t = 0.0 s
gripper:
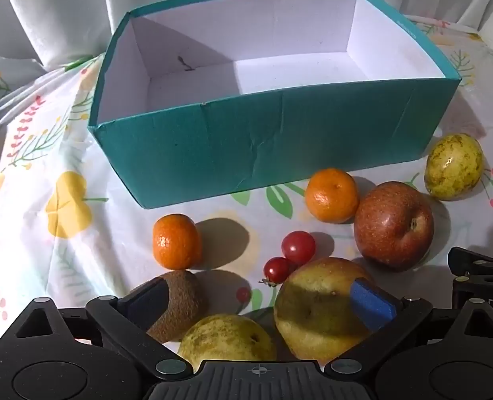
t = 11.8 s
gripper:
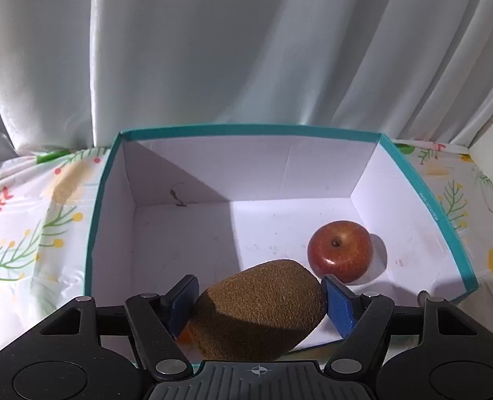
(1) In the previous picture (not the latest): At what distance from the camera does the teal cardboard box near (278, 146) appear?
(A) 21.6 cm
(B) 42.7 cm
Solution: (A) 21.6 cm
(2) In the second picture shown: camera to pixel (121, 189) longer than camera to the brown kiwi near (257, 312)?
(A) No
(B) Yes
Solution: (B) Yes
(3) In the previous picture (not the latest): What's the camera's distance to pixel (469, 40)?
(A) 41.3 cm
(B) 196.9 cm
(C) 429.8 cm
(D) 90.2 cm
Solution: (A) 41.3 cm
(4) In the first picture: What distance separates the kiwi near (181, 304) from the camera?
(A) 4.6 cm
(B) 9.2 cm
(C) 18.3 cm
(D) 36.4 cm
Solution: (C) 18.3 cm
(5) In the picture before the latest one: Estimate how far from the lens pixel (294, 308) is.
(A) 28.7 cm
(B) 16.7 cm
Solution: (B) 16.7 cm
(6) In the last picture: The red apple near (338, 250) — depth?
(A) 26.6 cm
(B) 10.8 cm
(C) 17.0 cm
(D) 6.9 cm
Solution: (A) 26.6 cm
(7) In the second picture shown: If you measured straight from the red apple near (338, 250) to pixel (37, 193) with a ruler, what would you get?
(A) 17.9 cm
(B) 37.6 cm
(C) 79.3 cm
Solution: (B) 37.6 cm
